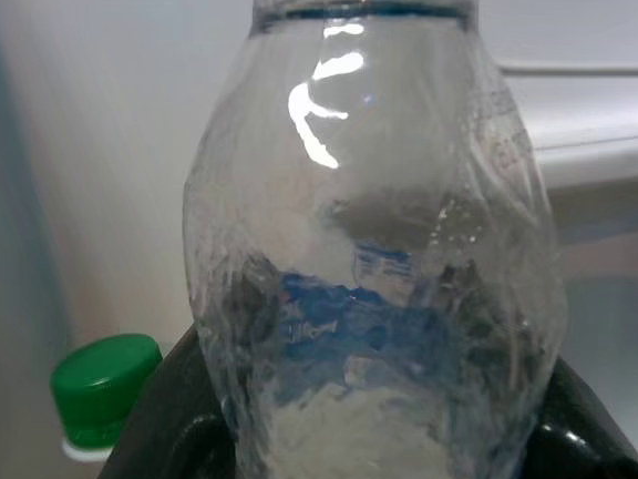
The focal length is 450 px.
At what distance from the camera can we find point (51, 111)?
0.142 m

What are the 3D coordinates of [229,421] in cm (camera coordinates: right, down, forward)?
(-1.3, 2.6, 6.4)

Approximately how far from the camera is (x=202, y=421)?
0.062 metres

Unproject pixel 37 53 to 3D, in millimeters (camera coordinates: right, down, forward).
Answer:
(-87, -57, 137)

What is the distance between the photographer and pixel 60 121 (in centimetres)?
14.3

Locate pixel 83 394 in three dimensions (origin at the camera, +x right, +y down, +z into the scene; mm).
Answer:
(-56, 37, 106)

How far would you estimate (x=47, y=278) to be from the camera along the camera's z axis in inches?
6.14

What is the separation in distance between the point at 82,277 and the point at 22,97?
6.2 cm

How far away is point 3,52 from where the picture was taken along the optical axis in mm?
136

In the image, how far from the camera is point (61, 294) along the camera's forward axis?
15.8 cm

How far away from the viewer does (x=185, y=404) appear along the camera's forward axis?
63mm

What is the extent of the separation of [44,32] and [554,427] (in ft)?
0.539

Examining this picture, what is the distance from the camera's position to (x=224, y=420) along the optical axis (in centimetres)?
6.4

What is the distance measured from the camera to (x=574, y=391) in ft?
0.230
